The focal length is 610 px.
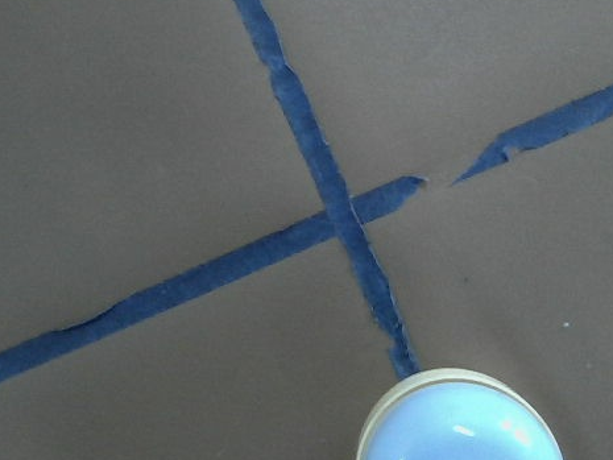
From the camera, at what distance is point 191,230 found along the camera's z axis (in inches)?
8.67

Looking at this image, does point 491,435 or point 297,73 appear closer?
point 491,435

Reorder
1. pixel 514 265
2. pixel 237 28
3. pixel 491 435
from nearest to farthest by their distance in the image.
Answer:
pixel 491 435, pixel 514 265, pixel 237 28

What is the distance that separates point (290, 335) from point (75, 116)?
11.4cm

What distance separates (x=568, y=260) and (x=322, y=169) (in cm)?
8.9

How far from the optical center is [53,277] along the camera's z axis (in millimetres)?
226

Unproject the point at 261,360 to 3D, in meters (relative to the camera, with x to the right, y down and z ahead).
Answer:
(-0.015, 0.045, 0.213)

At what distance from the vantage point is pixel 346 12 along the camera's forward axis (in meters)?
0.220

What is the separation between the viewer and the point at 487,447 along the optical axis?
166mm

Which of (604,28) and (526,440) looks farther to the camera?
(604,28)

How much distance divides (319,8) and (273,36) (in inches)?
0.77

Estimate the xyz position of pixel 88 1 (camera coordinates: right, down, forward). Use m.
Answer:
(-0.083, -0.087, 0.234)

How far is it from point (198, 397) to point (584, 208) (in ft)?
0.483

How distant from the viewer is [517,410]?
0.577 ft

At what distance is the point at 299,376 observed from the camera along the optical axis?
211 mm

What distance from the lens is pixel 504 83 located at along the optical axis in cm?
21.0

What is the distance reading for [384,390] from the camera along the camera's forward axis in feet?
0.676

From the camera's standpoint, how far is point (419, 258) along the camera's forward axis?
0.208 m

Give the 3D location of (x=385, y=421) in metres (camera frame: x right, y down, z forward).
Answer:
(0.024, 0.057, 0.183)

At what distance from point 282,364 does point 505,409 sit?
0.076m

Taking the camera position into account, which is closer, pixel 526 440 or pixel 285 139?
pixel 526 440

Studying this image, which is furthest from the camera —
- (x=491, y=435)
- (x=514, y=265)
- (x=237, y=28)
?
(x=237, y=28)

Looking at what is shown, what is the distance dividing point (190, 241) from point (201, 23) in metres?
0.081
